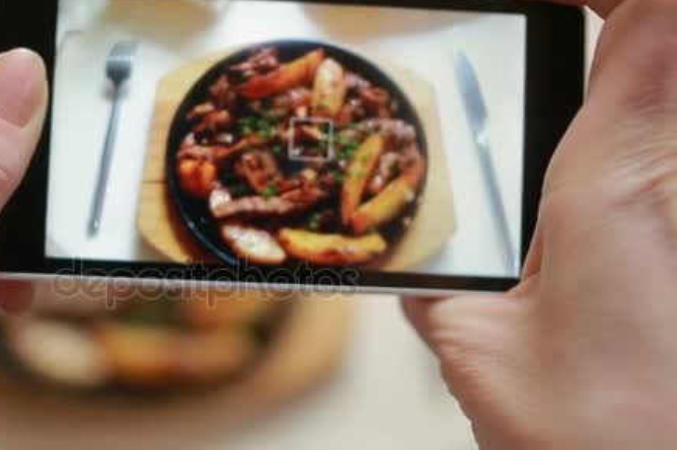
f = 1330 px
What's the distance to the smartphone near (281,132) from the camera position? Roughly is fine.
I'd say 31 cm.
